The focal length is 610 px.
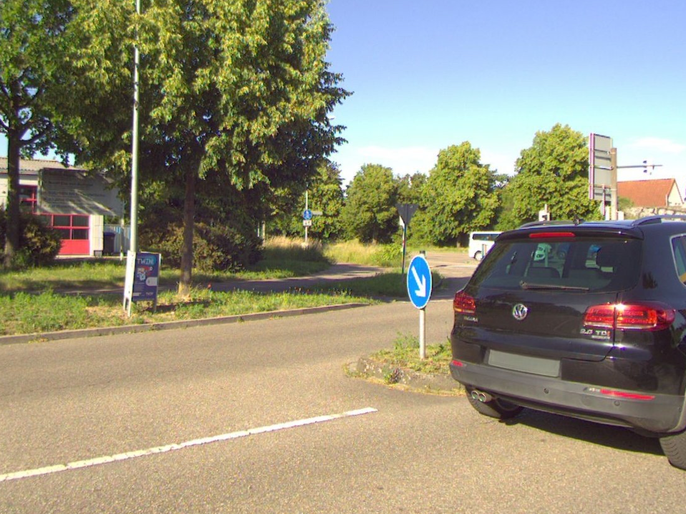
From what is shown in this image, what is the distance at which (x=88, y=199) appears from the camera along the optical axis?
71.1ft

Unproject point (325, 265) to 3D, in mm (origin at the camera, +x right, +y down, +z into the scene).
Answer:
(-859, 397, 28914)

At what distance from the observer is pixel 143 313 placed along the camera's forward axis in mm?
11204

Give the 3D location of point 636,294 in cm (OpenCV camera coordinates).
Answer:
(184, 22, 427)

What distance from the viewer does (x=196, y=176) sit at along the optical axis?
1506 centimetres

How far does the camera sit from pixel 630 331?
13.9 feet

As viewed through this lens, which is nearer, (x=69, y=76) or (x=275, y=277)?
(x=69, y=76)

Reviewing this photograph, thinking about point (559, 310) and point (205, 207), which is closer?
point (559, 310)

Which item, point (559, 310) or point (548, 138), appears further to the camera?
point (548, 138)

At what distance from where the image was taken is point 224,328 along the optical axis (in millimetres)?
10446

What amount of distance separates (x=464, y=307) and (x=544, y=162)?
61.8 m

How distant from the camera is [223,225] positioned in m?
22.0

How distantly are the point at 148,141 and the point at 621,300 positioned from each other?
10.9 metres

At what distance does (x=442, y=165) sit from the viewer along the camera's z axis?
235 ft

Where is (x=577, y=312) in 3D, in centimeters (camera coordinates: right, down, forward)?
(154, 35, 442)

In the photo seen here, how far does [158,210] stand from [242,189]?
34.6 ft

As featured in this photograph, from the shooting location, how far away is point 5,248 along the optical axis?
17.8 metres

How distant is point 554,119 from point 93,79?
61496 mm

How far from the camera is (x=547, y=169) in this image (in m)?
63.2

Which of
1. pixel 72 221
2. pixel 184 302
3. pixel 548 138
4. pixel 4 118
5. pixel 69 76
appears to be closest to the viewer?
pixel 69 76

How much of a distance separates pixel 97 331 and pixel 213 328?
196cm

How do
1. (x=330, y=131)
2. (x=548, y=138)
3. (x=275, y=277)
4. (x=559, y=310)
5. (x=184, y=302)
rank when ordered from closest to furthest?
1. (x=559, y=310)
2. (x=184, y=302)
3. (x=330, y=131)
4. (x=275, y=277)
5. (x=548, y=138)

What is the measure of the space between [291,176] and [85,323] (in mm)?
5906
